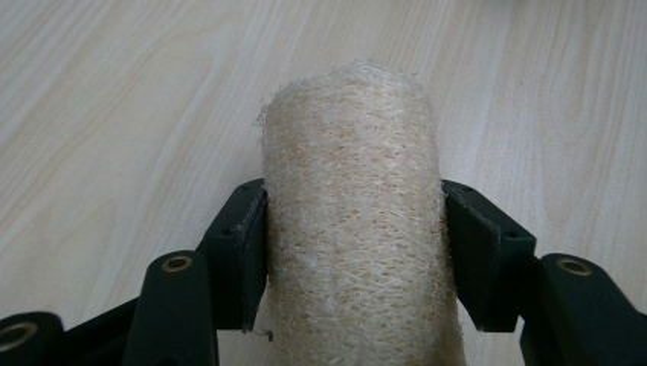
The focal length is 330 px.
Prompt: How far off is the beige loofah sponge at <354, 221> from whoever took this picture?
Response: Roughly 62 mm

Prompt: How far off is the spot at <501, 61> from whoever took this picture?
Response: Roughly 154 mm

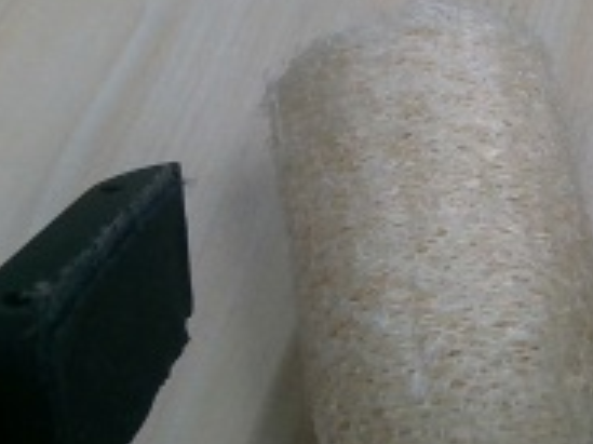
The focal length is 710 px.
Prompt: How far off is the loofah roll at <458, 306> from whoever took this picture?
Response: Roughly 89 mm

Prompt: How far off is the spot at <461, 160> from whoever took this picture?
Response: Roughly 93 mm

